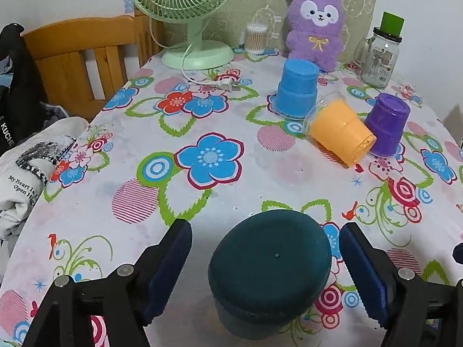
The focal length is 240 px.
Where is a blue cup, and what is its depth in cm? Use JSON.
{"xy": [297, 88], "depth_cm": 33.3}
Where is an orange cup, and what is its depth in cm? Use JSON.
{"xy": [341, 131], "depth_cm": 28.2}
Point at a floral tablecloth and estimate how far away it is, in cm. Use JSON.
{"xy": [222, 199], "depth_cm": 24.9}
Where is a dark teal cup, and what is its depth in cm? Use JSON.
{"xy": [270, 271], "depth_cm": 9.5}
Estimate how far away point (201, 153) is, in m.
0.294
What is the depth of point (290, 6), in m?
0.488
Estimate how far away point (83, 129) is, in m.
0.506
